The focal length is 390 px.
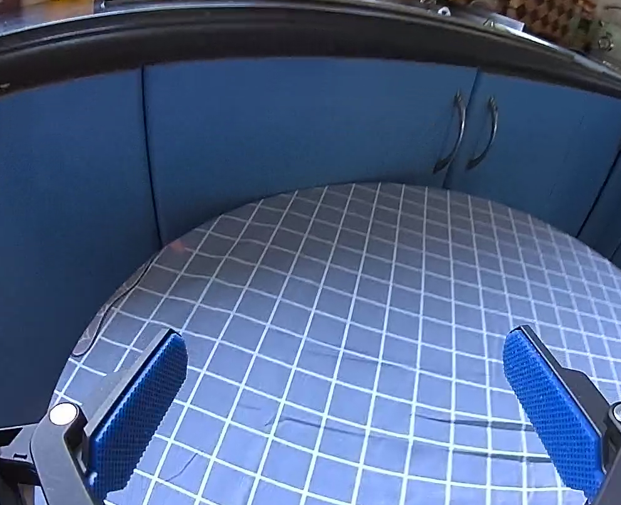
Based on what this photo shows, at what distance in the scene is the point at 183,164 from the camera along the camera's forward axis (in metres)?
0.324

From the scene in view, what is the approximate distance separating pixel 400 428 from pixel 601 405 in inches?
6.69

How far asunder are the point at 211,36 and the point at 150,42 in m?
0.048

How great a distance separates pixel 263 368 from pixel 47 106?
24.8cm

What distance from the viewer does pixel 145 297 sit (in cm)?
27.1

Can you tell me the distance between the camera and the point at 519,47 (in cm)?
41.5

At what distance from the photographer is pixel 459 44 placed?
366 mm

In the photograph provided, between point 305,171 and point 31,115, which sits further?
point 305,171

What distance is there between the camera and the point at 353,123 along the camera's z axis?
1.238 ft

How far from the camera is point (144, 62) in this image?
0.249 metres

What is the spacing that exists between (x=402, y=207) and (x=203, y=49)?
251mm

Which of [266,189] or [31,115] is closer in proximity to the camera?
[31,115]

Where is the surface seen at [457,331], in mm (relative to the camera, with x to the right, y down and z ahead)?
(112, 62, 279)

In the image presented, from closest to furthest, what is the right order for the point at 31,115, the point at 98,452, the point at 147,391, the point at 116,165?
the point at 98,452, the point at 147,391, the point at 31,115, the point at 116,165

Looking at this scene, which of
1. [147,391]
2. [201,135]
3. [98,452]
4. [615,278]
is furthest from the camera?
[615,278]

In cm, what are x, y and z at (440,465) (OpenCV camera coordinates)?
(7.5, 13.0, 19.9)

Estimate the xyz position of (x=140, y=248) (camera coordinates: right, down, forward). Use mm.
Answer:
(-165, -2, 352)

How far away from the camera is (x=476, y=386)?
0.243 meters

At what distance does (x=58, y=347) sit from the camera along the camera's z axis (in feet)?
1.215

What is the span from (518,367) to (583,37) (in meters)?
1.668

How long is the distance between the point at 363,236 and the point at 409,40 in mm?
203

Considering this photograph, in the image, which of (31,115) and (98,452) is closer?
(98,452)

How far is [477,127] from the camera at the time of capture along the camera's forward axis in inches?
18.18
